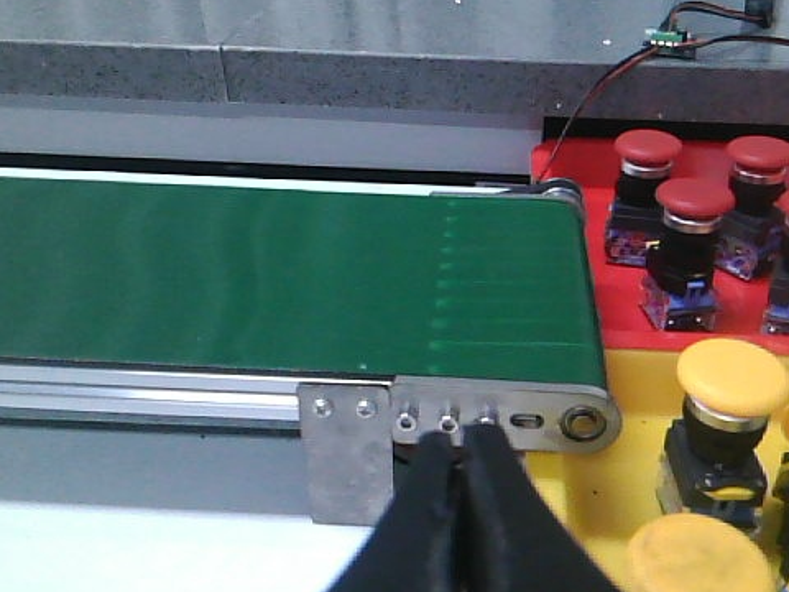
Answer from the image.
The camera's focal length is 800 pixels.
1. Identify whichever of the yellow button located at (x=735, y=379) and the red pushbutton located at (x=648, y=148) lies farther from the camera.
red pushbutton
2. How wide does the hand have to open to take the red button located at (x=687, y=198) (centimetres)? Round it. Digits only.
4
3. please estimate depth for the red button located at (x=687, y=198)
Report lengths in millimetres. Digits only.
393
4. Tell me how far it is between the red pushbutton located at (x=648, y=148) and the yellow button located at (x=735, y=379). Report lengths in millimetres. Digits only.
204
